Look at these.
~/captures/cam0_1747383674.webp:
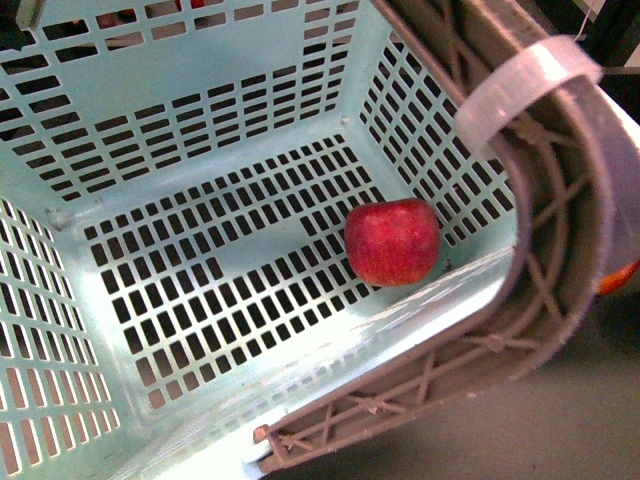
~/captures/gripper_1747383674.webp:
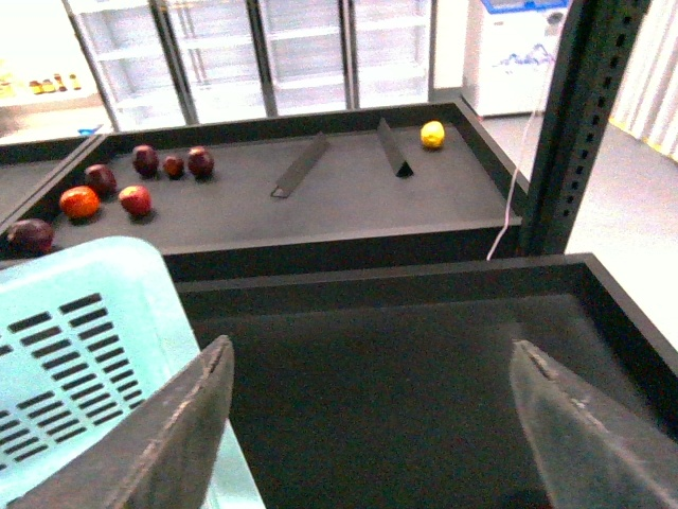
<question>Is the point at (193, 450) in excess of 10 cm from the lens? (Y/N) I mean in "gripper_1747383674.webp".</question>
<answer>N</answer>
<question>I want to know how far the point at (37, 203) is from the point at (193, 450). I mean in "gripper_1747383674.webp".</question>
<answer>120.3 cm</answer>
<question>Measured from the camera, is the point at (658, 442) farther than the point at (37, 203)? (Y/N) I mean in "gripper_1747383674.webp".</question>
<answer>N</answer>
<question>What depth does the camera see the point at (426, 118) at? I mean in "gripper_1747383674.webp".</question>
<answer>134.9 cm</answer>
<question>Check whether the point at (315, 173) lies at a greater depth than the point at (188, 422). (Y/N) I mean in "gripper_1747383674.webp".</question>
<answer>Y</answer>
